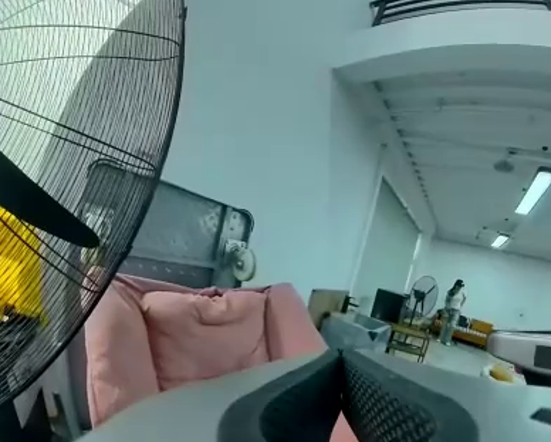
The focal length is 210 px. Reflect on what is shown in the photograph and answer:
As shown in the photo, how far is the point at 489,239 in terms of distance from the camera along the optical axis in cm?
316.2

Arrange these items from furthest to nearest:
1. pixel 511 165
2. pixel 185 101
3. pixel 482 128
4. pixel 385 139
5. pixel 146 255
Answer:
pixel 385 139
pixel 482 128
pixel 511 165
pixel 185 101
pixel 146 255

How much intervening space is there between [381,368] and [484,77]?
2.226 metres

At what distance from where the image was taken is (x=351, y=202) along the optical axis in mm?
2065

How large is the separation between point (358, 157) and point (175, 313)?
81.82 inches

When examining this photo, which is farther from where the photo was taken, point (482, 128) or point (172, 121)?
point (482, 128)

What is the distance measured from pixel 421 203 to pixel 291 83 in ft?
12.146

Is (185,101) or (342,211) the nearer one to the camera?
(185,101)

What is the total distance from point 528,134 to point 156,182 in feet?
9.247

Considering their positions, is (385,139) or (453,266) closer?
(385,139)

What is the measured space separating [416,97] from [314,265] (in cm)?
192.4

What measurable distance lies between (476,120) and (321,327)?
265.9 cm

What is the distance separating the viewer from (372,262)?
2838 millimetres

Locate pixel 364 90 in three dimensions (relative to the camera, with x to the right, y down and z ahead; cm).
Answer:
(76.0, -126.9, 177.8)

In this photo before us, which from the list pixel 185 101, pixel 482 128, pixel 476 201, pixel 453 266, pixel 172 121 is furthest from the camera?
pixel 453 266

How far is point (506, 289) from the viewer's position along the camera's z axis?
284.9cm

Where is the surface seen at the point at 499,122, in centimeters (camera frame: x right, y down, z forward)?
(205.0, -107.0, 128.5)

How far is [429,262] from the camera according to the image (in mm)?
4233

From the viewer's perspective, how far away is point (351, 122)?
188.9 centimetres

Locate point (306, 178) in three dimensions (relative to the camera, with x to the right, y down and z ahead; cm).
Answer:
(21.6, -31.8, 158.2)

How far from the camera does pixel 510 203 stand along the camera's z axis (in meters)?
2.195

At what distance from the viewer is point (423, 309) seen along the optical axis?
3179 mm

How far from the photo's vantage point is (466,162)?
2.103 meters
